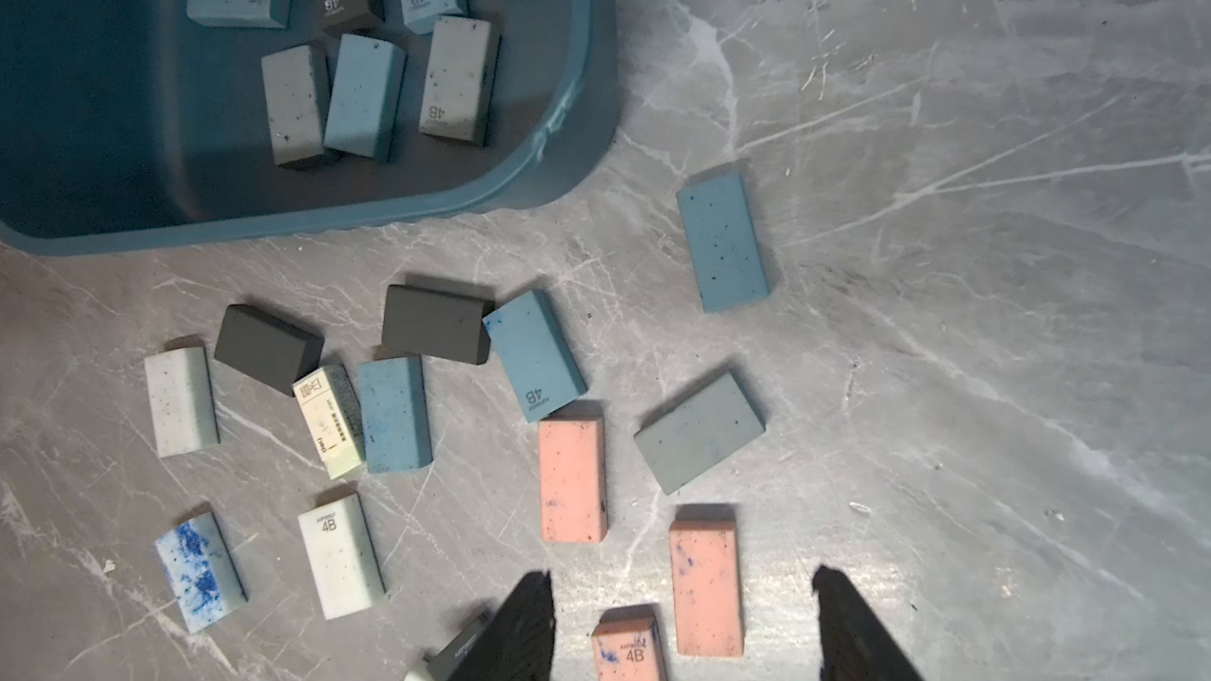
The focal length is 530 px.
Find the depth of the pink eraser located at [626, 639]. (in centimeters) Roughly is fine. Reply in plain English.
The camera sees the pink eraser located at [626, 639] at a depth of 20 cm.
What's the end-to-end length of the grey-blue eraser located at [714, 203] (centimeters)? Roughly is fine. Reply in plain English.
In the real world, the longest dimension of the grey-blue eraser located at [714, 203] is about 4 cm.
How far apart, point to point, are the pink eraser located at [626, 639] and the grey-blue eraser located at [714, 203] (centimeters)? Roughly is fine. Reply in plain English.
As the crow flies, the pink eraser located at [626, 639] to the grey-blue eraser located at [714, 203] is 16 cm.
